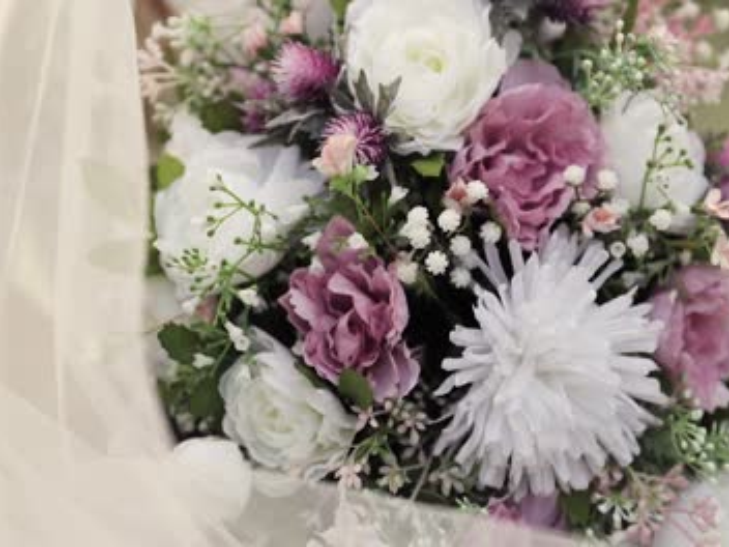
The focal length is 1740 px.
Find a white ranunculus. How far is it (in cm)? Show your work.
Pixel: (201, 202)
Endpoints: (166, 274), (274, 148)
Span in the image = √((274 − 166)² + (274 − 148)²) = 166 px
Real span ≈ 6.4 cm
Distance from the camera = focal length × real span ÷ span in the image = 1740 × 6.4 ÷ 166 = 67.1 cm
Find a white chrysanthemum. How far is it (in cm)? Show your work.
Pixel: (549, 371)
Endpoints: (525, 494), (576, 239)
Span in the image = √((576 − 525)² + (494 − 239)²) = 260 px
Real span ≈ 9.5 cm
Distance from the camera = focal length × real span ÷ span in the image = 1740 × 9.5 ÷ 260 = 63.6 cm
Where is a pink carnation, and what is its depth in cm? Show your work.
Pixel: (353, 315)
Endpoints: (319, 239), (392, 396)
Span in the image = √((392 − 319)² + (396 − 239)²) = 173 px
Real span ≈ 6.4 cm
Distance from the camera = focal length × real span ÷ span in the image = 1740 × 6.4 ÷ 173 = 64.4 cm
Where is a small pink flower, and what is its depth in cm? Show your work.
Pixel: (305, 71)
Endpoints: (274, 65), (336, 79)
Span in the image = √((336 − 274)² + (79 − 65)²) = 64 px
Real span ≈ 2.4 cm
Distance from the camera = focal length × real span ÷ span in the image = 1740 × 2.4 ÷ 64 = 65.2 cm
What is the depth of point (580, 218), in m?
0.660
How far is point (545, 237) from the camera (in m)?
0.652
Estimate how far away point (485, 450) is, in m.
0.643
